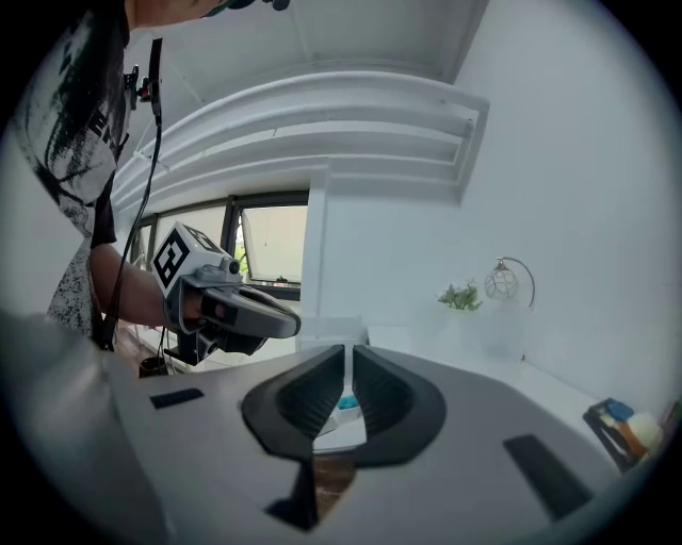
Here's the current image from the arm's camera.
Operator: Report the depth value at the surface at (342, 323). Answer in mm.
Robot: roughly 884 mm
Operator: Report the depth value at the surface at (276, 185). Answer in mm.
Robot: roughly 1209 mm
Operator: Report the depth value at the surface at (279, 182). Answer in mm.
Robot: roughly 1155 mm
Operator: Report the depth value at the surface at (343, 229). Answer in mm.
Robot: roughly 1000 mm
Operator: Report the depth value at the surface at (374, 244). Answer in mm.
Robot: roughly 980 mm
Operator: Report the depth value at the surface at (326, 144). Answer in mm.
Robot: roughly 1001 mm
